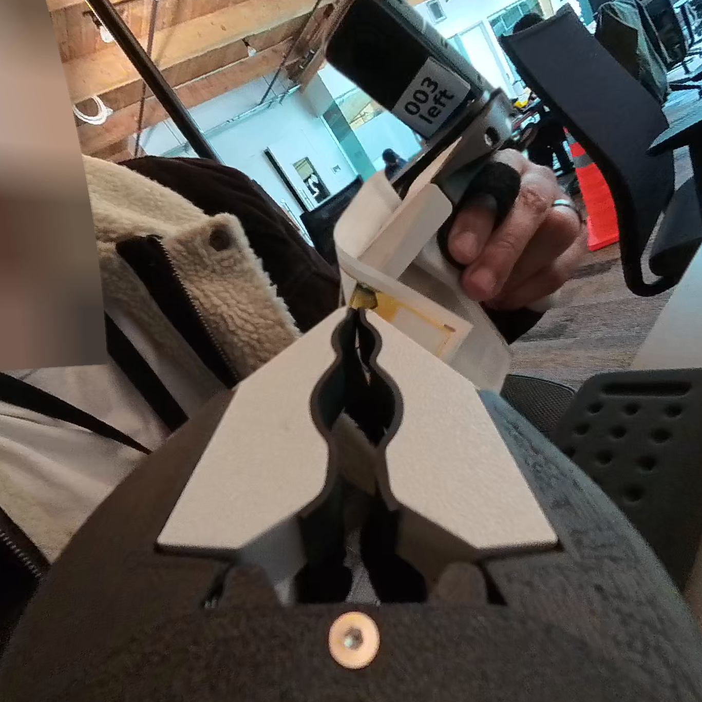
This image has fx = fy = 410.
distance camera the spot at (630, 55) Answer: Close to 177.1 centimeters.
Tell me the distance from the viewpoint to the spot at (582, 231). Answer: Approximately 20.7 centimeters.
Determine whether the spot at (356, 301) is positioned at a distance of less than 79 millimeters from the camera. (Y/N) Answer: N
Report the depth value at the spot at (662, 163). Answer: The camera is 100.4 centimeters from the spot at (662, 163).
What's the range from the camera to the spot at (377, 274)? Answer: 15.9 centimeters or so.
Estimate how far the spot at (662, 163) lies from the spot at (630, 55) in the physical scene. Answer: Just about 120.5 centimeters.
